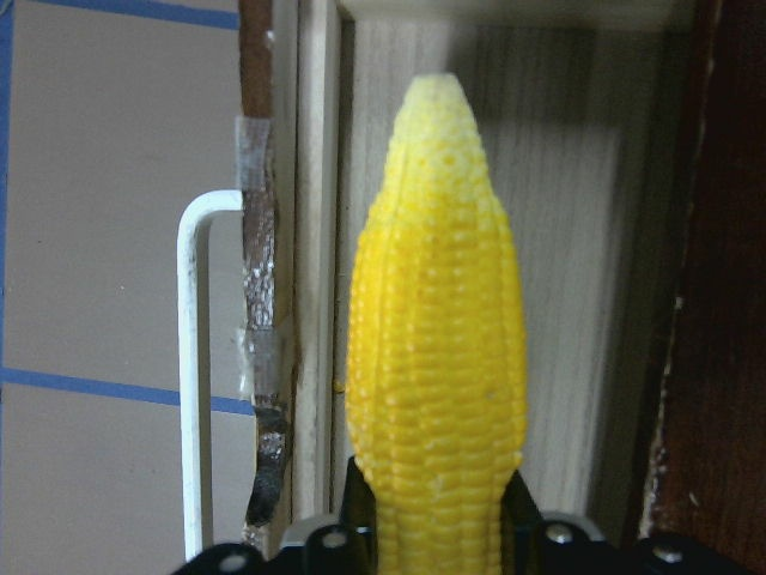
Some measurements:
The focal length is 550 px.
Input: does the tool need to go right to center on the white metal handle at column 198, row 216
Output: No
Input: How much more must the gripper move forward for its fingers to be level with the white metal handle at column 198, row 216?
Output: 0.047 m
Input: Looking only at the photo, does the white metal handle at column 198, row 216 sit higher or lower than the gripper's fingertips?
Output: Higher
